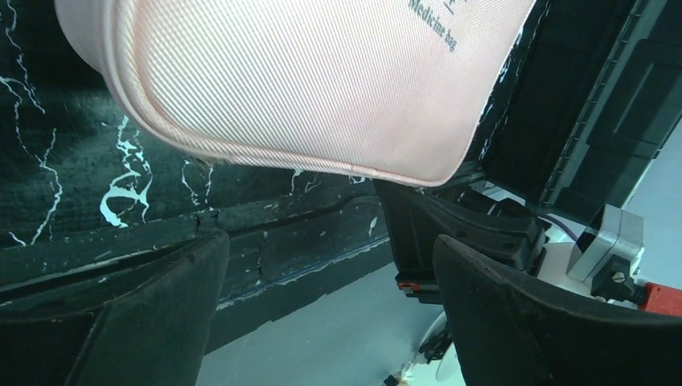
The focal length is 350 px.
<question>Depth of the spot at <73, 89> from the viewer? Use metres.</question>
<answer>0.166 metres</answer>
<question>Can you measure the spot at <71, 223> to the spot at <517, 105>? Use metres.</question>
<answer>0.624 metres</answer>
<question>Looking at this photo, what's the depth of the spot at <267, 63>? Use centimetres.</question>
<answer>11.7 centimetres</answer>
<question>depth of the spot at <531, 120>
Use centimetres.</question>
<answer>56.7 centimetres</answer>
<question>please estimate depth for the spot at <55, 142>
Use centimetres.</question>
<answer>17.0 centimetres</answer>
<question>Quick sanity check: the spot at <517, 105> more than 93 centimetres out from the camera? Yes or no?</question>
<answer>No</answer>
